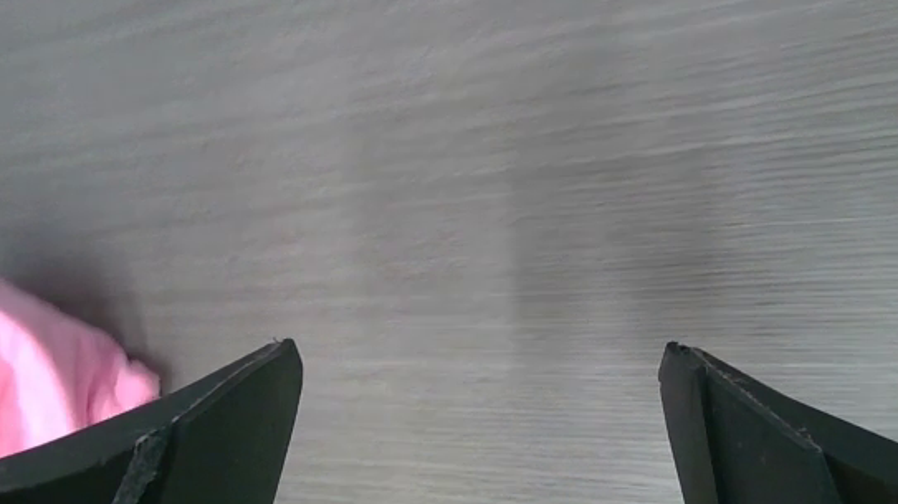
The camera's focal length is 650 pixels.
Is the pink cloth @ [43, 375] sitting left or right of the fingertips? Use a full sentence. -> Relative to the end effector, the pink cloth @ [43, 375] falls on the left.
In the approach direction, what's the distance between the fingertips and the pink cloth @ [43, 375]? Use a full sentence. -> Along the tool axis, the pink cloth @ [43, 375] sits beyond the tool tip by 3.0 inches.
